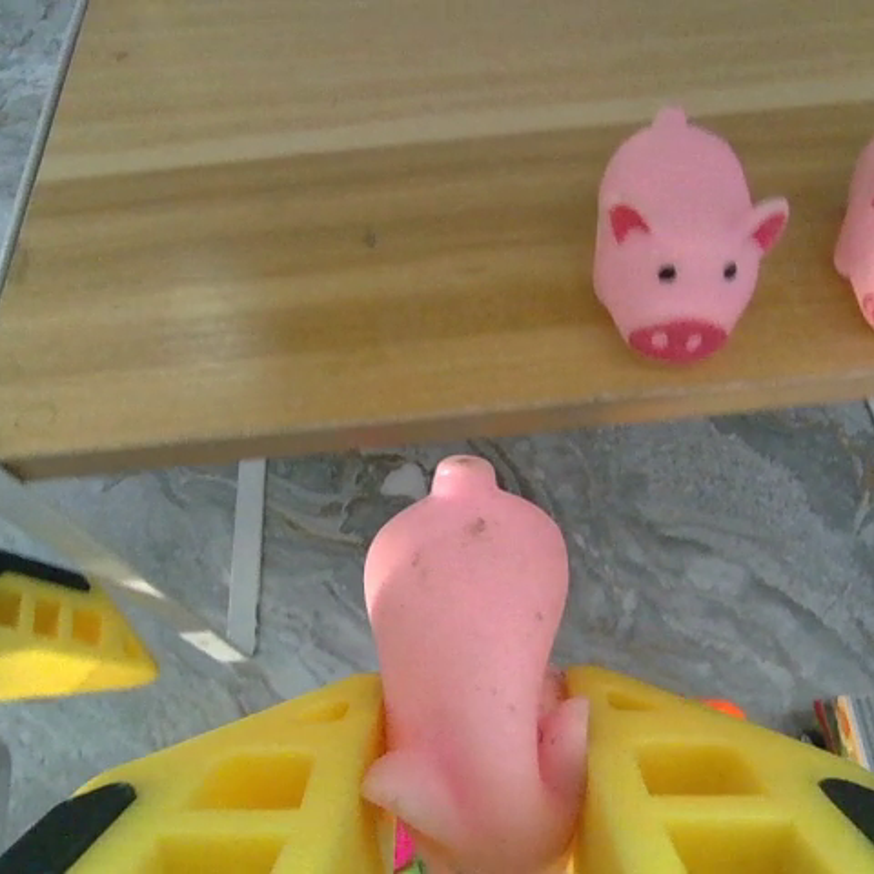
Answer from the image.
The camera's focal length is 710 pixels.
> If the picture were rotated 90 degrees to the right, would the pink pig at (463, 638) sit above or below the shelved pig at (681, 244)?
Above.
> One person says the shelved pig at (681, 244) is left of the pink pig at (463, 638) in the camera view; another says right. Which word did the mistaken person use: left or right?
Left.
